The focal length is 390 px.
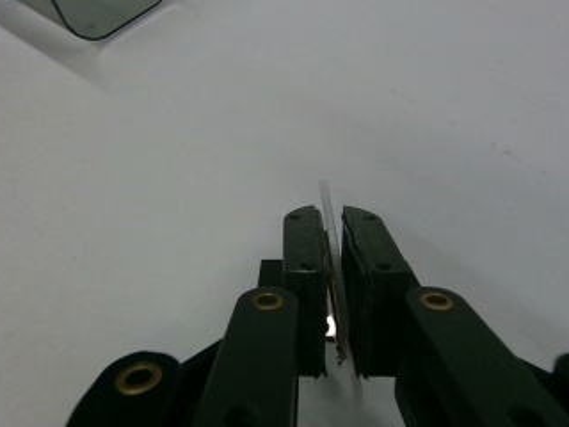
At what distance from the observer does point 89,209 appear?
135 mm

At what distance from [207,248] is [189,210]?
0.63 inches

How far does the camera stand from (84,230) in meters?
0.132

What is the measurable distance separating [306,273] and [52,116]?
0.137 metres

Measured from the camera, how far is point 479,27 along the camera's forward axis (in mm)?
187

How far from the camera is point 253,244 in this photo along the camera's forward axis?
128mm

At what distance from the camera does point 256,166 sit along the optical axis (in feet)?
0.473

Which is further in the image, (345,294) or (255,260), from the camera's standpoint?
(255,260)

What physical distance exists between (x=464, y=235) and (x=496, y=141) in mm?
48

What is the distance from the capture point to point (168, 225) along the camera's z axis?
0.132m

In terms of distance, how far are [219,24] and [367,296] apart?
0.535ft

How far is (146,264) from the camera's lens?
0.125 m

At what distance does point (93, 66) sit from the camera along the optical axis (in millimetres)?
172

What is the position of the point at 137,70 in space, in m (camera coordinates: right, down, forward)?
(-0.064, -0.063, 0.171)

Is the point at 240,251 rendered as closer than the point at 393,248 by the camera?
No

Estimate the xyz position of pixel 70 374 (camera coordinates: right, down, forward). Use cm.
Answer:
(-6.0, 4.5, 10.9)

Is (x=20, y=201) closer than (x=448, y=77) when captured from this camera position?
Yes
